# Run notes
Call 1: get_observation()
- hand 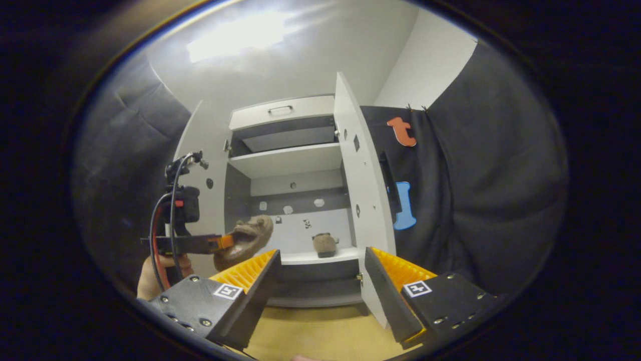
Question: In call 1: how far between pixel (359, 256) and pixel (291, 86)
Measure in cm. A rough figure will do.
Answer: 205 cm

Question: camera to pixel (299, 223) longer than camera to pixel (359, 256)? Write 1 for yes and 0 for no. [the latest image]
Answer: 1

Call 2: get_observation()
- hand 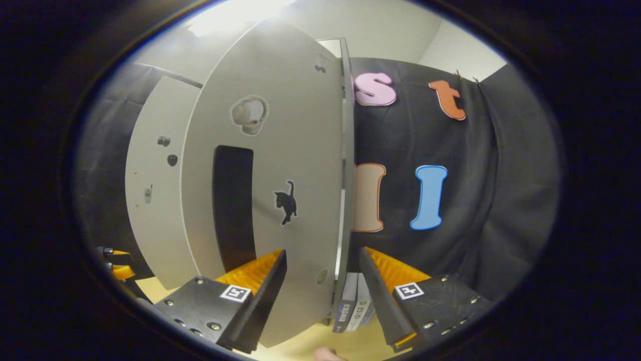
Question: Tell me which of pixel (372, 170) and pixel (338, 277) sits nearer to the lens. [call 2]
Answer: Pixel (338, 277)

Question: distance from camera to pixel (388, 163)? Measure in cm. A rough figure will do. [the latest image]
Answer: 59 cm

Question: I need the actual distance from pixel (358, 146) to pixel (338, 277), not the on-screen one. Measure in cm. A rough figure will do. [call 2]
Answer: 52 cm

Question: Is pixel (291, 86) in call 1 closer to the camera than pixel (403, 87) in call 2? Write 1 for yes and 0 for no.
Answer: 0

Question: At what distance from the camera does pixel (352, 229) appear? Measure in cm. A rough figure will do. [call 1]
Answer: 69 cm

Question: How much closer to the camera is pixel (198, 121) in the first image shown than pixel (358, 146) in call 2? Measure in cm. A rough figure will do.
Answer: 24 cm

